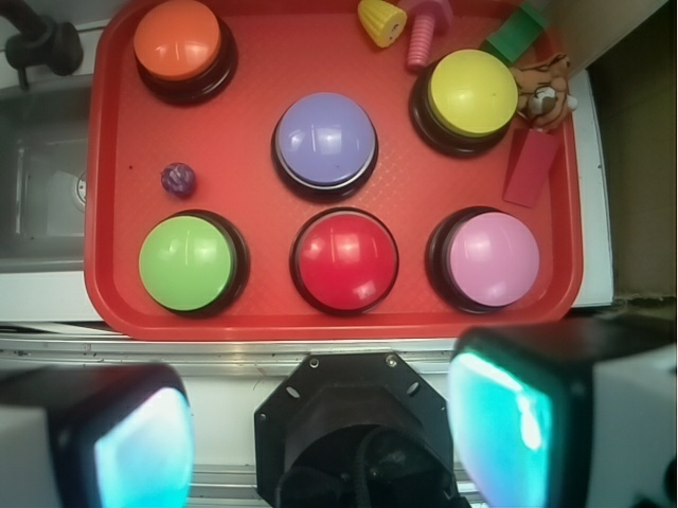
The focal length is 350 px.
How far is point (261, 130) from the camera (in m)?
0.292
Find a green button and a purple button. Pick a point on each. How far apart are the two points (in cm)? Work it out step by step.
Green button: pixel (188, 264), depth ≈ 25.1 cm
Purple button: pixel (324, 142), depth ≈ 25.7 cm
Offset in the image plane ≈ 13.4 cm
Depth offset = 25.7 - 25.1 = 0.6 cm
Straight-line distance = √(offset in the image plane² + depth offset²) = √(13.4² + 0.6²) = 13.4 cm
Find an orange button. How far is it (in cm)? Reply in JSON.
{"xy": [177, 37], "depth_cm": 25.8}
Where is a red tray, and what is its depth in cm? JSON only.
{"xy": [266, 64], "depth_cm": 29.5}
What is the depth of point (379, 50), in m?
0.299
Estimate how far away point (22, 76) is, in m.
0.291
